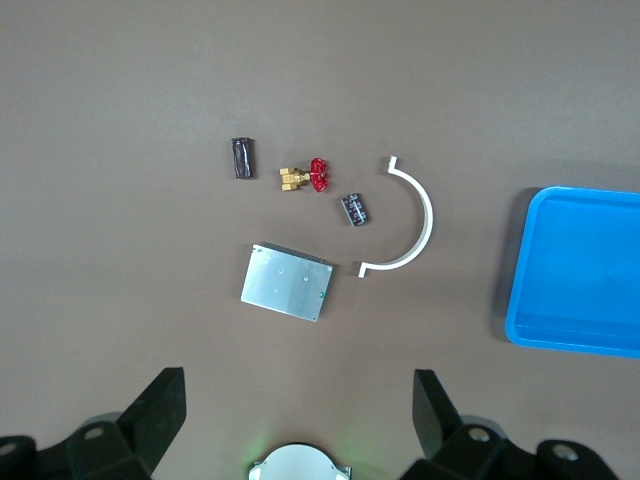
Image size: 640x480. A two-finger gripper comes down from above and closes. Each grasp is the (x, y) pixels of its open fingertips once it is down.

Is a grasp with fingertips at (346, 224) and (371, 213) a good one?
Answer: Yes

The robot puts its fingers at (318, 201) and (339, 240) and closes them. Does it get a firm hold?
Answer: No

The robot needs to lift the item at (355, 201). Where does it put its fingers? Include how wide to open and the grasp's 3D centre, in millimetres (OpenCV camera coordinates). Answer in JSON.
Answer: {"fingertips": [[340, 214], [367, 203]], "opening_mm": 46, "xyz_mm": [49, -57, 625]}

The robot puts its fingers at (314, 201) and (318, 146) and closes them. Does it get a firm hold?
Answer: Yes

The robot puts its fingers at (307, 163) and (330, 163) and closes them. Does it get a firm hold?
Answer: Yes

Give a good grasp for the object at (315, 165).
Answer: [[305, 175], [332, 174]]

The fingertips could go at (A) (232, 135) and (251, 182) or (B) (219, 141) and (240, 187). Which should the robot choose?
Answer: A

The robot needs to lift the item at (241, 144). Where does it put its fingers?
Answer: [[230, 159], [258, 157]]

